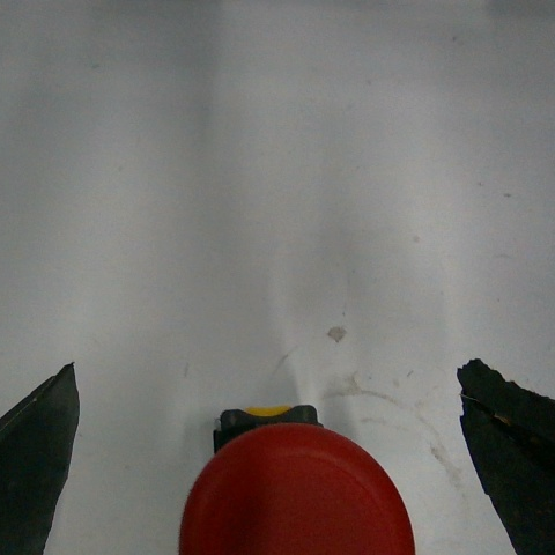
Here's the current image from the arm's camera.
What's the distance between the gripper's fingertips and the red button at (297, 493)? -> 1.1 inches
